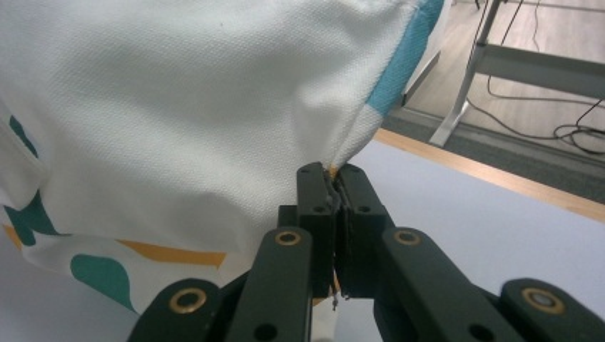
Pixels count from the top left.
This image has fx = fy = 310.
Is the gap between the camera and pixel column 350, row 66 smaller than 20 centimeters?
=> Yes.
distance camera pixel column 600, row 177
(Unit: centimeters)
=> About 135.5 centimeters.
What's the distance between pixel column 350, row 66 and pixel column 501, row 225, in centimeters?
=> About 29.2 centimeters.
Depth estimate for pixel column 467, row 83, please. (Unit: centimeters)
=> About 155.6 centimeters.
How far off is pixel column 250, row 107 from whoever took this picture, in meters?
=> About 0.127 meters.
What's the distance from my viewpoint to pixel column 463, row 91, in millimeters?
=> About 1585 millimeters.
